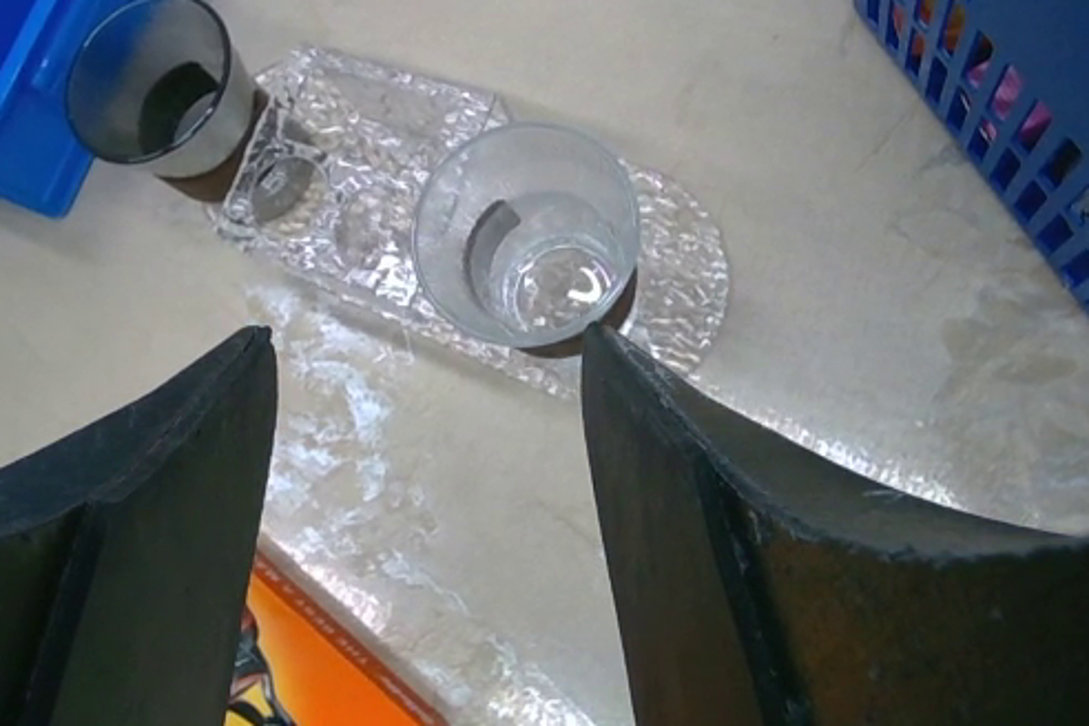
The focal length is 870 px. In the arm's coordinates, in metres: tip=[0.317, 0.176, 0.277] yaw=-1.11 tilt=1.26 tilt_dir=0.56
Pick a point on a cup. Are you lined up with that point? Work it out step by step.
Cup: at (162, 94)
Going straight down, the gripper lands at: (604, 482)
Offset right in the picture ~ -0.196 m
Offset up in the picture ~ 0.187 m
Picture right, in the arm's axes = (cos(yaw), sin(yaw)) = (cos(-1.11), sin(-1.11)) = (0.445, -0.896)
Picture up, in the arm's axes = (-sin(yaw), cos(yaw)) = (0.896, 0.445)
Move = offset right * picture right + offset up * picture up = -0.196 * (0.445, -0.896) + 0.187 * (0.896, 0.445) = (0.080, 0.259) m
Target = tip + move = (0.317, 0.176) + (0.080, 0.259) = (0.397, 0.435) m
Distance to move = sqrt(0.080**2 + 0.259**2) = 0.271 m
Lined up (within 0.02 m)? 0.271 >= 0.02, so no
